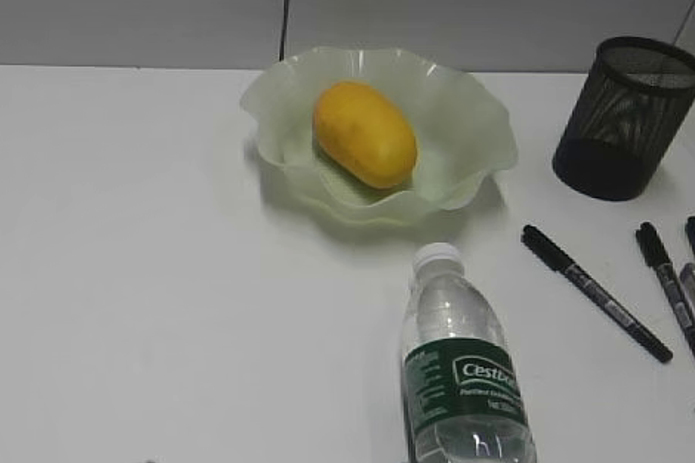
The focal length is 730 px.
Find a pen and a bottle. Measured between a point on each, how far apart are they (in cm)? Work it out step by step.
Pen: at (534, 238), depth: about 54.2 cm
Bottle: at (469, 429), depth: about 36.7 cm
Gap in the image plane: about 15.2 cm
Depth gap = 54.2 - 36.7 = 17.5 cm
Distance = sqrt(gap in the image plane^2 + depth gap^2) = sqrt(15.2^2 + 17.5^2) = 23.2 cm
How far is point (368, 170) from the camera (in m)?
0.548
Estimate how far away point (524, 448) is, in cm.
36.6
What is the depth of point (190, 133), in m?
0.616
